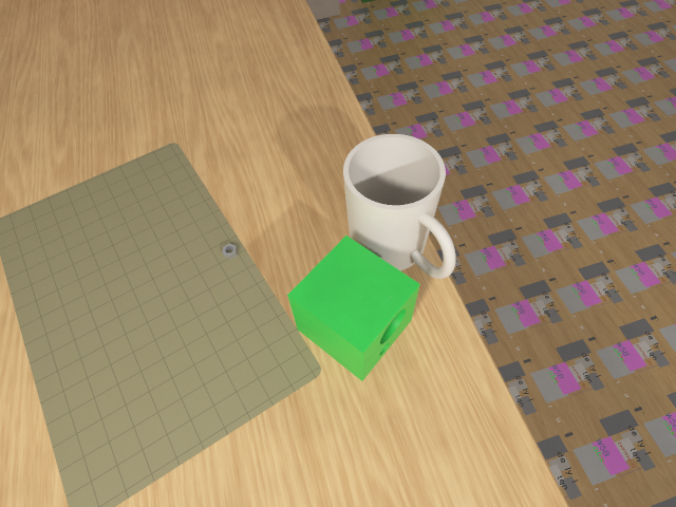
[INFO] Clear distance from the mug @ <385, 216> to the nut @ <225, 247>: 112 mm
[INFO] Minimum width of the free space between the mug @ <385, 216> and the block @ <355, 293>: 16 mm
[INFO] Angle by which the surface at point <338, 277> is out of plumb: 90 degrees
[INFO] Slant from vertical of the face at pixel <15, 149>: 90 degrees
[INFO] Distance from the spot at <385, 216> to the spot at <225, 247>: 176 mm
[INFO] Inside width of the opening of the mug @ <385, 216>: 74 mm
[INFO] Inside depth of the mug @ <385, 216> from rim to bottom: 98 mm
